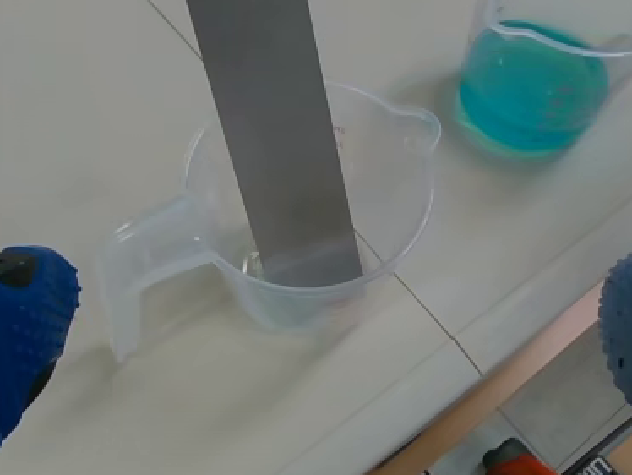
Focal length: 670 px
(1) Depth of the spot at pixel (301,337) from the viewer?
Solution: 313 mm
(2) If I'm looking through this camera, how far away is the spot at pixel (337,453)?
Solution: 286 mm
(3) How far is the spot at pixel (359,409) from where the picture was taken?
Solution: 297 mm
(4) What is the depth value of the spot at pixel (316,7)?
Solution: 421 mm
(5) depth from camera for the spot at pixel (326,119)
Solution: 277 mm
